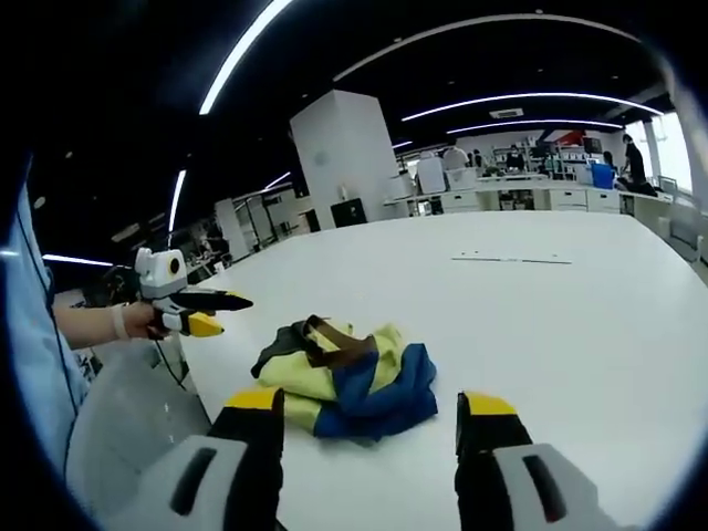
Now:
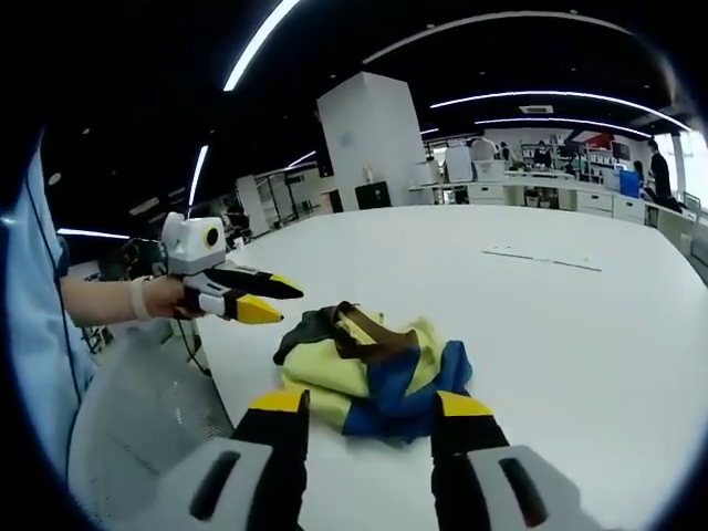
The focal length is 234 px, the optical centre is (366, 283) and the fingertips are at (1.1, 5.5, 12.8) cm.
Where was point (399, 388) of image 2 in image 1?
[359, 389]
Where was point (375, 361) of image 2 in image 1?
[338, 366]
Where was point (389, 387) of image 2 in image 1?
[351, 388]
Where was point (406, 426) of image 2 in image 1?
[372, 425]
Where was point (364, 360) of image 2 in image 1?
[329, 366]
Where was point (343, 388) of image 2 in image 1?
[313, 394]
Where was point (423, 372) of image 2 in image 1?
[385, 373]
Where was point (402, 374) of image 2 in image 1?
[361, 376]
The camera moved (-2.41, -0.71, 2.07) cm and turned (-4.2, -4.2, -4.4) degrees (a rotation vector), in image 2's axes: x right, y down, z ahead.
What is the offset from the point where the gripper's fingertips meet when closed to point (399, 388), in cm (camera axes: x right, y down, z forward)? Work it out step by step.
Same point in image 1: (359, 389)
Lens distortion: too large to triangulate
Depth ≈ 17.6 cm
Right of the camera ≈ 2.6 cm
Down from the camera ≈ 8.6 cm
From the fingertips = (right, down, depth) − fingertips = (2.6, 8.6, 17.6) − (1.1, 5.5, 12.8) = (1.5, 3.1, 4.8) cm
Between the fingers? no
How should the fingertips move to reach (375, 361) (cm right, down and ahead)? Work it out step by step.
Same point in image 1: (338, 366)
Lens distortion: too large to triangulate
Depth ≈ 20.1 cm
Right of the camera ≈ 0.8 cm
Down from the camera ≈ 6.9 cm
From the fingertips = (right, down, depth) − fingertips = (0.8, 6.9, 20.1) − (1.1, 5.5, 12.8) = (-0.3, 1.4, 7.3) cm
Between the fingers? no
